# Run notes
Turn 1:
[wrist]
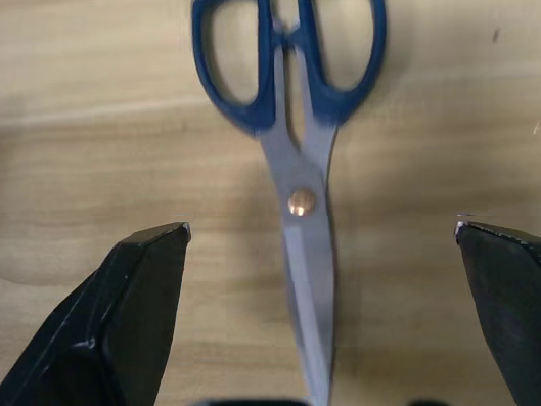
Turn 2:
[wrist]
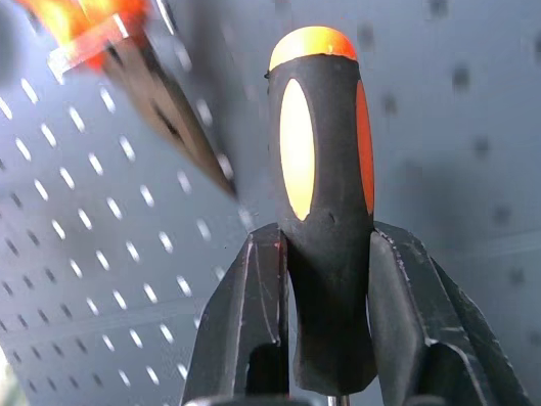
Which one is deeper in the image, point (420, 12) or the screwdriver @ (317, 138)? Point (420, 12).
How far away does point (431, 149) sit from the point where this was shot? 5.8 inches.
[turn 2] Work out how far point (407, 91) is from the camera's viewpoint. 5.6 inches.
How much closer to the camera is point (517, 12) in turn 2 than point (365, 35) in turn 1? 1.6 inches.
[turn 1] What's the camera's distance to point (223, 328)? 5.7 inches.
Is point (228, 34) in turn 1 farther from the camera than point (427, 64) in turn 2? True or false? True.
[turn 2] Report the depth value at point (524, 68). 5.0 inches.
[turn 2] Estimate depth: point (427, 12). 5.2 inches.
